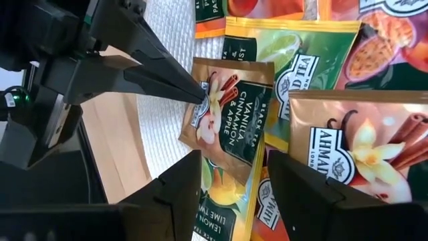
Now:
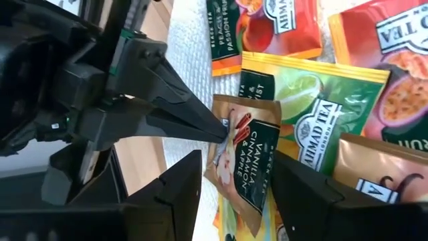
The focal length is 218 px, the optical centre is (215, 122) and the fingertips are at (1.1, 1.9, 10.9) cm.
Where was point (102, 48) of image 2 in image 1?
out of view
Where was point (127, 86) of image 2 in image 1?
[104, 36]
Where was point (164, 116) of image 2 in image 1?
[143, 72]
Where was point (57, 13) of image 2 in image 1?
out of view
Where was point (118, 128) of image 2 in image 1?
[93, 81]
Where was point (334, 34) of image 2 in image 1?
out of view
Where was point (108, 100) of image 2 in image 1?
[80, 52]
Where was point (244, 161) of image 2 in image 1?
[232, 120]
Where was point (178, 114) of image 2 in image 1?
[157, 71]
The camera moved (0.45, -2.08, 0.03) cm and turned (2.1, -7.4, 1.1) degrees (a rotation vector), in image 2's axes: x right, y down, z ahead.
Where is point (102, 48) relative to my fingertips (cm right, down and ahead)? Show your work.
Match in image 1: out of view, so can't triangulate
Depth ≈ 12.4 cm
Right of the camera = (x - centre x) · depth / focal length = (102 - 215) · 12.4 / 218 = -6.4 cm
Down from the camera = (y - centre y) · depth / focal length = (48 - 122) · 12.4 / 218 = -4.2 cm
From the fingertips = (right, down, depth) - fingertips = (-6.4, -4.2, 12.4) - (1.1, 1.9, 10.9) = (-7.5, -6.1, 1.5) cm
Would closing now pinch that exact spot? no
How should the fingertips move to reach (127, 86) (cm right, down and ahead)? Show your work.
Match in image 1: (104, 36)
Lens distortion: small
Without the rotation = (104, 36) rotated by (-2.1, 7.4, -1.1) degrees = (137, 51)
Parallax in y = 51 - 86 = -35 px
Pixels from centre = 51 - 122 = -71 px
Depth = (focal length · move down - pixels from centre · move ahead) / parallax = (218 · (-2.08) - (-71) · 0.03) / (-35) = (-453.44 - (-2.13)) / (-35) = -451.31 / (-35) = 12.9 cm
Right of the camera = (x - centre x) · depth / focal length = (127 - 215) · 12.9 / 218 = -5.2 cm
Down from the camera = (y - centre y) · depth / focal length = (86 - 122) · 12.9 / 218 = -2.1 cm
From the fingertips = (right, down, depth) - fingertips = (-5.2, -2.1, 12.9) - (1.1, 1.9, 10.9) = (-6.3, -4.0, 2.0) cm
Would closing now pinch that exact spot? no
